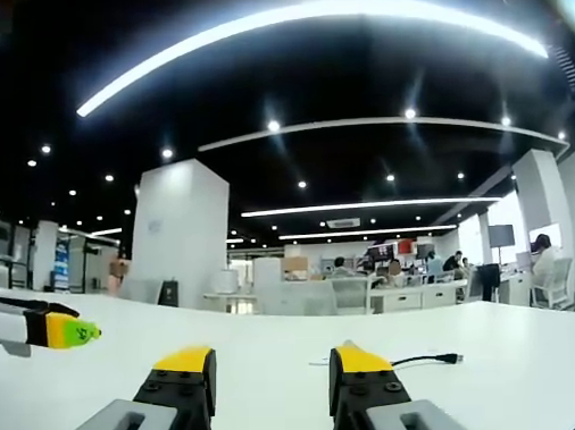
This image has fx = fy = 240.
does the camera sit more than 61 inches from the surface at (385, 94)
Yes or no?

yes

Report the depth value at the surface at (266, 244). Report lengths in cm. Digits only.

524.5

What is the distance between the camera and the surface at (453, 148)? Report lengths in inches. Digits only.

129.2

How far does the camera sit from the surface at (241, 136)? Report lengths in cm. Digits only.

292.5

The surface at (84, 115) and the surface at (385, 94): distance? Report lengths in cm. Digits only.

328.8

